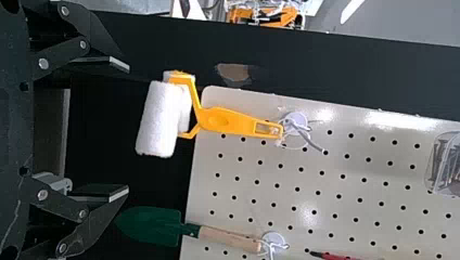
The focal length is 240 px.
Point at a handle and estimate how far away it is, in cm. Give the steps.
Location: (235, 241)
Edge pixels: (200, 231), (261, 247)
Size in the image = √((261 − 200)² + (247 − 231)²) = 63 px
Actual size ≈ 8.8 cm
Distance = focal length × actual size / size in the image = 240 × 8.8 / 63 = 33.5 cm
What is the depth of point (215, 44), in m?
0.35
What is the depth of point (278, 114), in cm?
32.5
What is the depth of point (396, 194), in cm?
32.1
